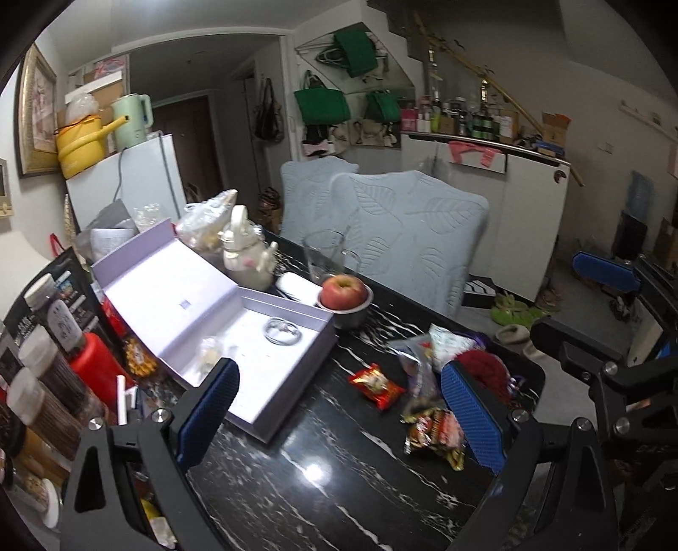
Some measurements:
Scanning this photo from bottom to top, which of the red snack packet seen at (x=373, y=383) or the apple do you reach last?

the apple

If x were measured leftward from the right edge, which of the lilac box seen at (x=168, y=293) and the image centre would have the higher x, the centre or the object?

the object

